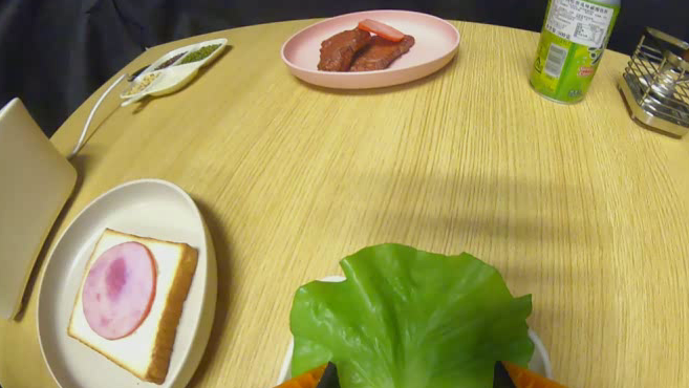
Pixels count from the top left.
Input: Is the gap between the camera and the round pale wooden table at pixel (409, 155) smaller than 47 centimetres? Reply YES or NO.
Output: YES.
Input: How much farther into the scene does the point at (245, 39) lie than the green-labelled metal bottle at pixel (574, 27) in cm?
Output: 31.8 centimetres.
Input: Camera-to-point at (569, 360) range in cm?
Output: 13.9 centimetres.
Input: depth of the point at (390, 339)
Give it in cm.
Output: 13.3 centimetres.
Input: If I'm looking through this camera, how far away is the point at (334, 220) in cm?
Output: 23.7 centimetres.
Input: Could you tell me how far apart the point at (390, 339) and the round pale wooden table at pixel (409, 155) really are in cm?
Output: 16.9 centimetres.
